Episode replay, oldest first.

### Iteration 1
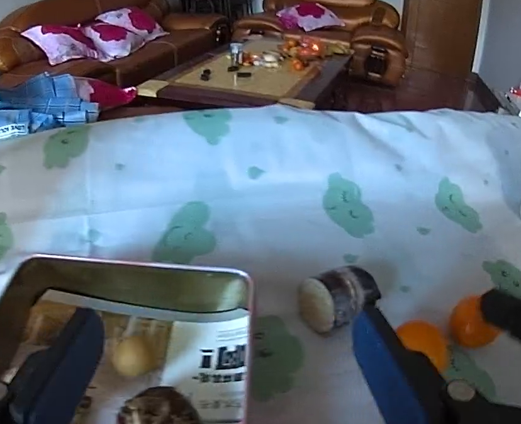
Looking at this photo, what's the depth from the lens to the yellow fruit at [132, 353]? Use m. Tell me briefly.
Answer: Approximately 0.19 m.
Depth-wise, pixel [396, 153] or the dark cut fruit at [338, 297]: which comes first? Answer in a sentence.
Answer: The dark cut fruit at [338, 297] is closer to the camera.
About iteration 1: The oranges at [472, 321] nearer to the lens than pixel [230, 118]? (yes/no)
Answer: Yes.
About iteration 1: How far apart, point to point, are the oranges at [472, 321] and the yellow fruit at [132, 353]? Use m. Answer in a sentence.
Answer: It comes to 0.21 m.

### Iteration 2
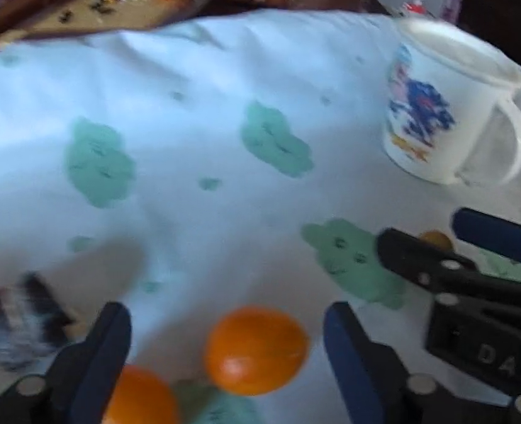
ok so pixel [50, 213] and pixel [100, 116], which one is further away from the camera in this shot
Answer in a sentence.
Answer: It's pixel [100, 116].
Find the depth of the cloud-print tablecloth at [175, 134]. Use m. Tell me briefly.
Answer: Roughly 0.25 m.
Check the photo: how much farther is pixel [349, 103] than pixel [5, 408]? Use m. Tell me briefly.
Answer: by 0.24 m
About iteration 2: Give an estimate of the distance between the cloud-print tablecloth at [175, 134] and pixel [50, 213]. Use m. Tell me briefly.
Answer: Roughly 0.10 m in a straight line.
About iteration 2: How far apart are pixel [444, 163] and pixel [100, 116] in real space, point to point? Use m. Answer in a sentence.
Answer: That's roughly 0.24 m.
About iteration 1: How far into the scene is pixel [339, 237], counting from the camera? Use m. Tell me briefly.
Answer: Approximately 0.32 m.
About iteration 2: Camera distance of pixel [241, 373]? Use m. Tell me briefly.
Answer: Looks like 0.13 m.
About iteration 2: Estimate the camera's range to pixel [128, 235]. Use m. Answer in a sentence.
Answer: It's about 0.20 m away.
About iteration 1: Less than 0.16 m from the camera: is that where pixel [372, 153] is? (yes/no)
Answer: No.
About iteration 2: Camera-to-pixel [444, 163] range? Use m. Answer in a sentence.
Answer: I'd say 0.25 m.
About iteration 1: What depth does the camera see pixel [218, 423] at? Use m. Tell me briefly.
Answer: Estimated at 0.18 m.
